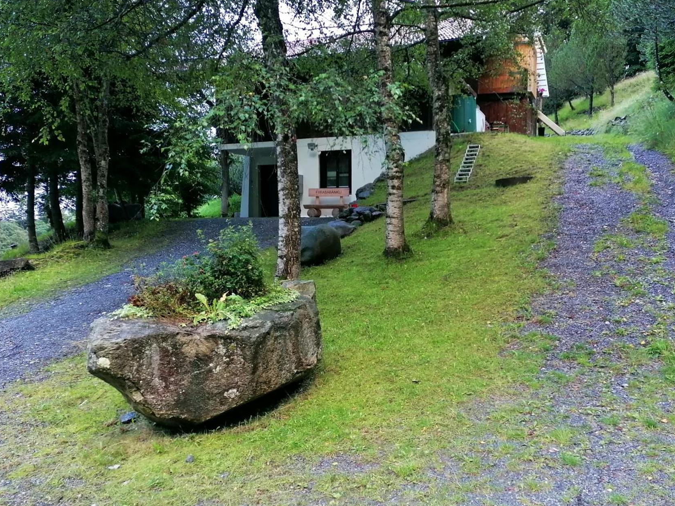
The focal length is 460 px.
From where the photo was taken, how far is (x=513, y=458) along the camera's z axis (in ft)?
10.9

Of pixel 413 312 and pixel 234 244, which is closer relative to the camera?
pixel 234 244

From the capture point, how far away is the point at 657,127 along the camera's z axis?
47.3 feet

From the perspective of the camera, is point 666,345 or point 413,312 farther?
point 413,312

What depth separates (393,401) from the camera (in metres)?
4.39

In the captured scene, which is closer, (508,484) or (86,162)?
(508,484)

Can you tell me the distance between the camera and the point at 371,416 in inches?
164

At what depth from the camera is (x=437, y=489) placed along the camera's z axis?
3042mm

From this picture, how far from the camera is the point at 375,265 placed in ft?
30.5

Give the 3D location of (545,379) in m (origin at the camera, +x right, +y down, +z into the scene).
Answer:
(2.10, 1.27, 4.54)

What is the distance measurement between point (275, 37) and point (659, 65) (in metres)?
16.8

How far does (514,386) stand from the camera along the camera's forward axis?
446 cm

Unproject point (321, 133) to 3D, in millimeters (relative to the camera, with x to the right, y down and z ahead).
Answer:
(-625, -4995, 19550)

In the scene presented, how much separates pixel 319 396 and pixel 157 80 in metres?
8.88

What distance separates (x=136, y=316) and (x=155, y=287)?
44 centimetres

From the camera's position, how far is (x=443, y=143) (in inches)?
396

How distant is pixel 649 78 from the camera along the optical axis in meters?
29.5

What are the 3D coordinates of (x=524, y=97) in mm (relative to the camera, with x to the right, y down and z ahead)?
(7884, -6572, 19229)

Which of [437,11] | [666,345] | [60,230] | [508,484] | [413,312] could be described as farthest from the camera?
[60,230]

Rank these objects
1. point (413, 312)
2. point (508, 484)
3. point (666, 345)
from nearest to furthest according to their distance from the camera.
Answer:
point (508, 484), point (666, 345), point (413, 312)

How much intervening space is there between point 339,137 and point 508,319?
3502 mm

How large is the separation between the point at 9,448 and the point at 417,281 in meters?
5.87

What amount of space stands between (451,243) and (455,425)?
620 cm
